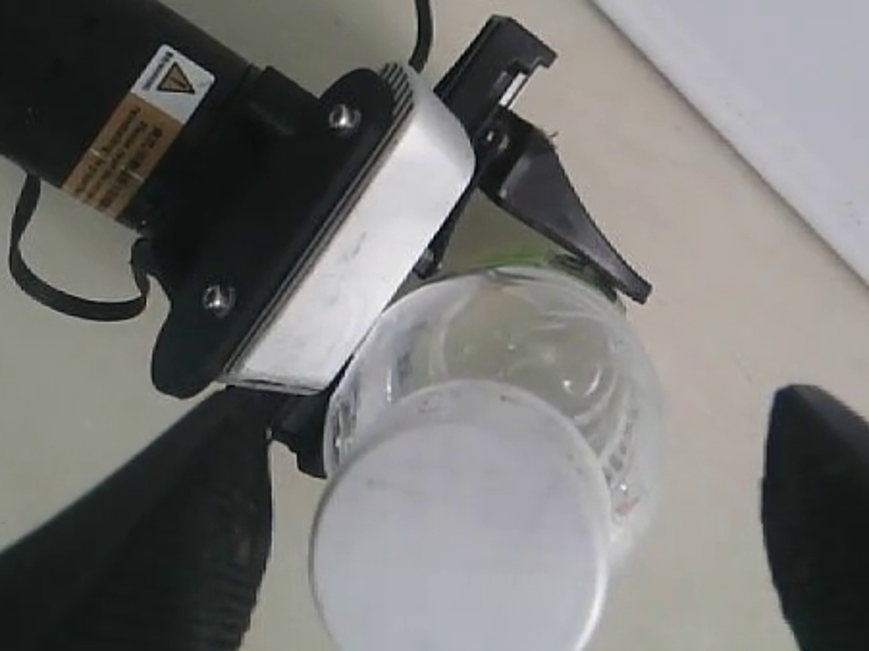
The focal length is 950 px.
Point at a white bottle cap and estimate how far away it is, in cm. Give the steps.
Location: (463, 534)
Edge pixels: (313, 537), (609, 537)
Apparent span = 609 − 313 = 296 px
Actual span ≈ 3.8 cm
Distance from the camera = focal length × actual span ÷ apparent span = 950 × 3.8 ÷ 296 = 12.2 cm
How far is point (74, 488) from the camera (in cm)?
37.7
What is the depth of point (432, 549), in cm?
12.0
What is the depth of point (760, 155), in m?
0.347
